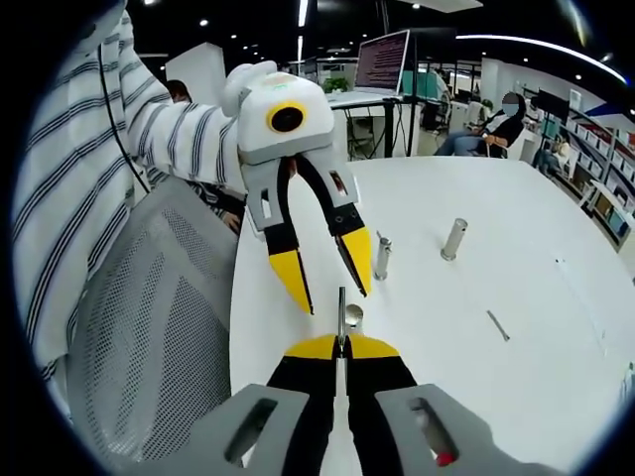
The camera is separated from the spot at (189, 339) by 193 mm.
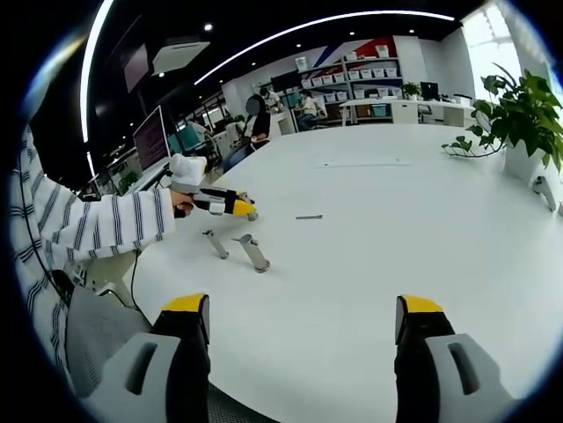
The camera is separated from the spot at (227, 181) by 697 mm.
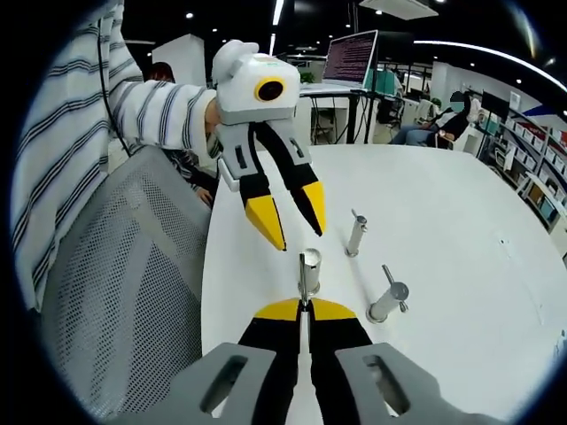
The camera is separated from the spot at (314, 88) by 510 mm.
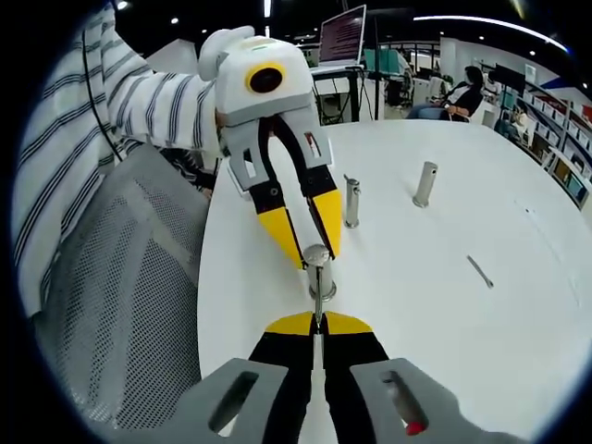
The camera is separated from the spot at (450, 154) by 354 mm.
